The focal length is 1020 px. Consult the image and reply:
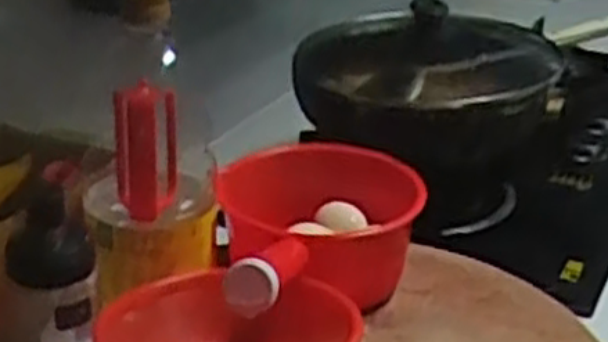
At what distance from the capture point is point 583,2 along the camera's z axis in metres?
2.465

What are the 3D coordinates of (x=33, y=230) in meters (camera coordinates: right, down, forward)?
(-0.182, 0.040, 0.690)

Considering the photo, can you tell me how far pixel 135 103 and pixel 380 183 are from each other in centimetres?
26.2

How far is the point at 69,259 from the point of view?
2.300ft

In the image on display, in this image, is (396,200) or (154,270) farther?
(396,200)

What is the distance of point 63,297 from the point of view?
71.0 centimetres

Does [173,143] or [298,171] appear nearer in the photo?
[173,143]

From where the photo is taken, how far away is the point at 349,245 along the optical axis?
80.3 cm

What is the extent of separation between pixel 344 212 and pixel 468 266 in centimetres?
12.3

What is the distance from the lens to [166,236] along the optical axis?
0.784m

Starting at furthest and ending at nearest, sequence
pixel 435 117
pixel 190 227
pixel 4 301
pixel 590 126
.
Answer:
pixel 590 126 → pixel 435 117 → pixel 190 227 → pixel 4 301

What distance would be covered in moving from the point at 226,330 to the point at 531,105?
1.572 ft

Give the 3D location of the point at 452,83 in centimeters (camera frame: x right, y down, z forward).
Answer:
(17.9, -10.5, 123.0)

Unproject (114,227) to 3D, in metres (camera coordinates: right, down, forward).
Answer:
(-0.146, 0.044, 0.787)

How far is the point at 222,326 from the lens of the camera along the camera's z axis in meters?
0.766

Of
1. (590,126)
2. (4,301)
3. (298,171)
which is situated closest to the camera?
(4,301)

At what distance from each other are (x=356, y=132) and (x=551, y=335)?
404 mm

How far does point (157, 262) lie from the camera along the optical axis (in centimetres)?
78.6

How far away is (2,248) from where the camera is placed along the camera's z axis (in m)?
0.697

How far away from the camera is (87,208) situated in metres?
0.797

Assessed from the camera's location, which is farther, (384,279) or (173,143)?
(384,279)

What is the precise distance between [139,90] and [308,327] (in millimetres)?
216

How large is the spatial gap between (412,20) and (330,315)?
1.656ft
